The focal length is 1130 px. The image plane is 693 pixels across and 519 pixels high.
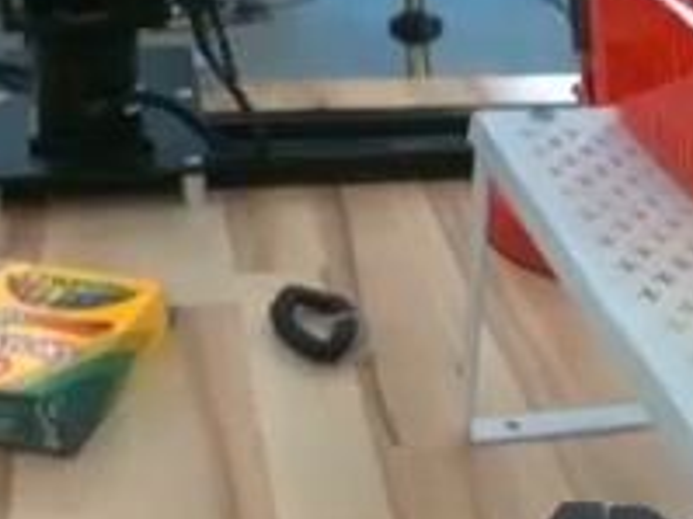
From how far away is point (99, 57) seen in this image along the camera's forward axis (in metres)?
0.64

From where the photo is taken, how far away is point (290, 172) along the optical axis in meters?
0.68

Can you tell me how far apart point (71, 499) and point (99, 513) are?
0.01 meters

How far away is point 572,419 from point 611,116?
5.37 inches

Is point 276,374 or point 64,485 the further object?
point 276,374

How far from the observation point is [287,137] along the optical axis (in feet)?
2.31

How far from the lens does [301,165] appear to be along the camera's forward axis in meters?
0.68

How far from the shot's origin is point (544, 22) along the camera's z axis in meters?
3.43

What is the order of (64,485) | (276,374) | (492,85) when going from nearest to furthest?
1. (64,485)
2. (276,374)
3. (492,85)

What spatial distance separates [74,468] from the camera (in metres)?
0.45

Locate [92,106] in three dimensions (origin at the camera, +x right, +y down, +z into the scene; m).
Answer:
(-0.135, -0.082, 0.653)

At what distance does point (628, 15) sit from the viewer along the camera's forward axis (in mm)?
364

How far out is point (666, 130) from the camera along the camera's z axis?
0.35 m

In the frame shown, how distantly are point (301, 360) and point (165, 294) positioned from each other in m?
0.09

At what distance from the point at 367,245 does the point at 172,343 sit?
134mm

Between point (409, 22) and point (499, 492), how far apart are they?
3.348 feet

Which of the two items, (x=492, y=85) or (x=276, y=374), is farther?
(x=492, y=85)

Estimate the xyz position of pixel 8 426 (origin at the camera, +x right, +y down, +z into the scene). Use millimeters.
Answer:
(-126, 65, 449)

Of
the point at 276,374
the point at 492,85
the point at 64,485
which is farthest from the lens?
the point at 492,85

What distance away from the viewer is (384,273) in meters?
0.59

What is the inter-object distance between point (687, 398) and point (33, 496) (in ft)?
0.89

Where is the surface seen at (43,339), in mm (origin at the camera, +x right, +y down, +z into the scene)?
(-119, 33, 475)
